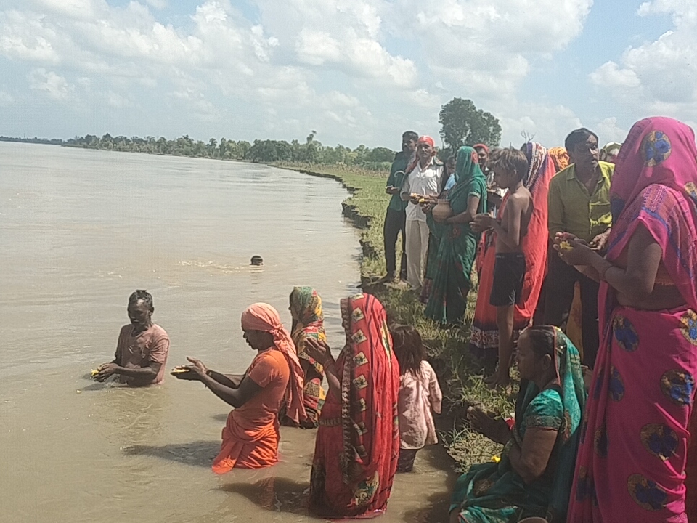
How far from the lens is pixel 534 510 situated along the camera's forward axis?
11.2 feet

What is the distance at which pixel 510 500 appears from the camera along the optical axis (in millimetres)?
3463

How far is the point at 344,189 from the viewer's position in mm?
42446

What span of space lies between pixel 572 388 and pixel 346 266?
34.0 ft

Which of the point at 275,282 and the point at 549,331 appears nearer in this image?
the point at 549,331

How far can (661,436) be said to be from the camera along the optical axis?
285 centimetres

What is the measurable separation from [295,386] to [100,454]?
1.47 metres

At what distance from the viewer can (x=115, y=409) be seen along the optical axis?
5.97 metres

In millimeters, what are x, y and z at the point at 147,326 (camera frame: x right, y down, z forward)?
(-1710, 554, 6163)

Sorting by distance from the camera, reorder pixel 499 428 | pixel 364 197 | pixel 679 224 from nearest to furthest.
1. pixel 679 224
2. pixel 499 428
3. pixel 364 197

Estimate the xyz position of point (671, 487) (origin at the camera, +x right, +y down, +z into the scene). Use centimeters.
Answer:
(129, 90, 287)

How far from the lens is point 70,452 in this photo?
5.15m

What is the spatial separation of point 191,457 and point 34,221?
16499 mm

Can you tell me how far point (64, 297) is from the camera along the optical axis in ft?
33.9

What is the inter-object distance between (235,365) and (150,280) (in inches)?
192

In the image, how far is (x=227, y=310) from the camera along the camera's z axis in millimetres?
9776

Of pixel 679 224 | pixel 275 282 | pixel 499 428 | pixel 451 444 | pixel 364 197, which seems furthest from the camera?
pixel 364 197

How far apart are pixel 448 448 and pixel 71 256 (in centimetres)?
1098

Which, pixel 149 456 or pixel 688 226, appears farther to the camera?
pixel 149 456

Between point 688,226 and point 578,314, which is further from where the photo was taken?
point 578,314

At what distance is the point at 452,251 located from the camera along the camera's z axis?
672 cm

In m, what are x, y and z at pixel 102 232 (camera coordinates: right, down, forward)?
(-6.17, -0.74, 18.17)

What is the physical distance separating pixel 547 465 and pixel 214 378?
233 centimetres
